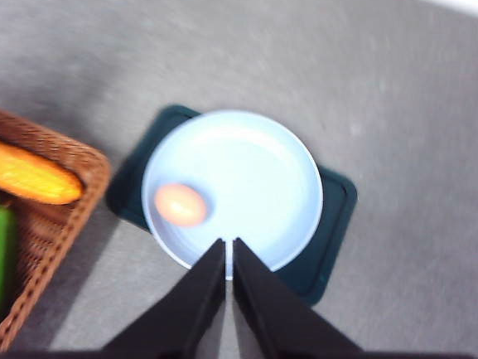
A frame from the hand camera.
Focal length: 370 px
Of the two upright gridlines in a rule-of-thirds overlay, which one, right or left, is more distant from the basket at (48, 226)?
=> Right
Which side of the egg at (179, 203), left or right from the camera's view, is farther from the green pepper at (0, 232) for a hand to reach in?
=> Right
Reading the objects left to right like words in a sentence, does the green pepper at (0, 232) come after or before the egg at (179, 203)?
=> Before
